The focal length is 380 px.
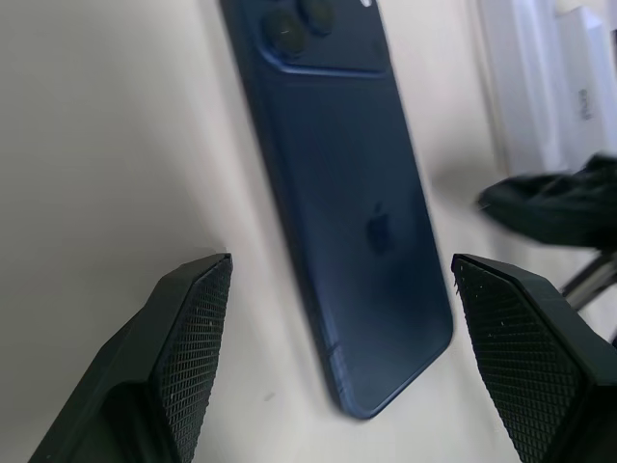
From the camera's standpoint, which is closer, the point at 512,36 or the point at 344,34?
the point at 344,34

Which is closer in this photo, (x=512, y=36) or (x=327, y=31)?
(x=327, y=31)

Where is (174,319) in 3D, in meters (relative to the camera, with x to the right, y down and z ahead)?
(-0.024, 0.015, 0.066)

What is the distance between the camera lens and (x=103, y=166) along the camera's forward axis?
0.082 meters

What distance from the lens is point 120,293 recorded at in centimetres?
7.9

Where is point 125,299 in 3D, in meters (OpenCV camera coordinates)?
(-0.039, 0.013, 0.079)

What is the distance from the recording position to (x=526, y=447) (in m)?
0.070

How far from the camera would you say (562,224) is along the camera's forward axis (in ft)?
0.499

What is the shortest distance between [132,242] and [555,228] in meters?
0.156

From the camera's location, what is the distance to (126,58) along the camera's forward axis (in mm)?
87

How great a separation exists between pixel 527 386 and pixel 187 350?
0.207 ft

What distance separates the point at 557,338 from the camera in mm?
63

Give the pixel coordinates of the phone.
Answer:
(337, 194)

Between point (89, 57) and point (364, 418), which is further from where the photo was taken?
point (364, 418)

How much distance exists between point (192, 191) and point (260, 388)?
2.16 inches

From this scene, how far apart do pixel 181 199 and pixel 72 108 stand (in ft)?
0.097

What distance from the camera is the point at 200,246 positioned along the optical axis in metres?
0.095

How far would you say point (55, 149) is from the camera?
0.251 ft
